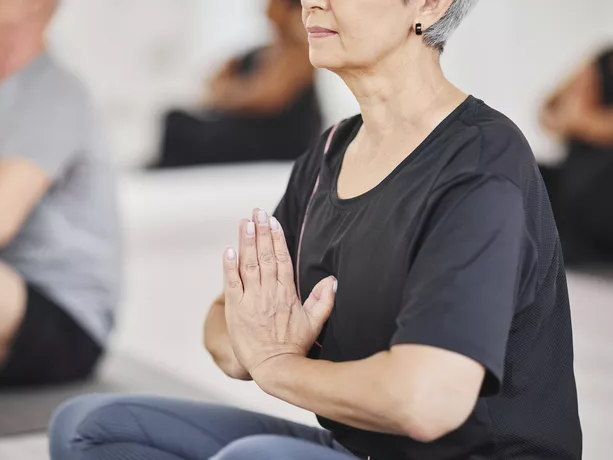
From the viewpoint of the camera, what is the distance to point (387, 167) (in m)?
2.74

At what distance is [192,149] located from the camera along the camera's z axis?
14969 mm

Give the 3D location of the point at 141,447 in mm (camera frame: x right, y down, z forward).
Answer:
(-218, 287, 2957)

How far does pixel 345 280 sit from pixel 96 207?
2741 millimetres

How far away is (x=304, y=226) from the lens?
2.99 meters

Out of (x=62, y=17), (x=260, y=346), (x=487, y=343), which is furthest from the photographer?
(x=62, y=17)

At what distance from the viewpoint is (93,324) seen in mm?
5395

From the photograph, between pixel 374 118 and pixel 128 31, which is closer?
pixel 374 118

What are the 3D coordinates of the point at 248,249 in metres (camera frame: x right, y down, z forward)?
(-0.07, 0.02, 2.69)

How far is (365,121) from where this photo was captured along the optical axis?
113 inches

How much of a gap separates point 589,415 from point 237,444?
2.79 m

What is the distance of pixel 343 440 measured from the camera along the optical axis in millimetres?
2815

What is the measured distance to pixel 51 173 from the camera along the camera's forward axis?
509cm

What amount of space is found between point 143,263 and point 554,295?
6.87m

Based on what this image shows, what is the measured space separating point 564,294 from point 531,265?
197mm

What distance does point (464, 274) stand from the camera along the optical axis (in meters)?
2.33

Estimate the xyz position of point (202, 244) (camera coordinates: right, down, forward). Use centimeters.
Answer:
(-47, 7, 1010)

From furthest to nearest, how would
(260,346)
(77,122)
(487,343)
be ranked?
(77,122) > (260,346) > (487,343)

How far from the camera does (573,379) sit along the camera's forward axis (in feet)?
8.78

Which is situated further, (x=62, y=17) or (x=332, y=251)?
(x=62, y=17)

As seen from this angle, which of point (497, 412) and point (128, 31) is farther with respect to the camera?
point (128, 31)

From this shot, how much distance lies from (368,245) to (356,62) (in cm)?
24

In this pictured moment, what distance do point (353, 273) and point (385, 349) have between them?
11 cm
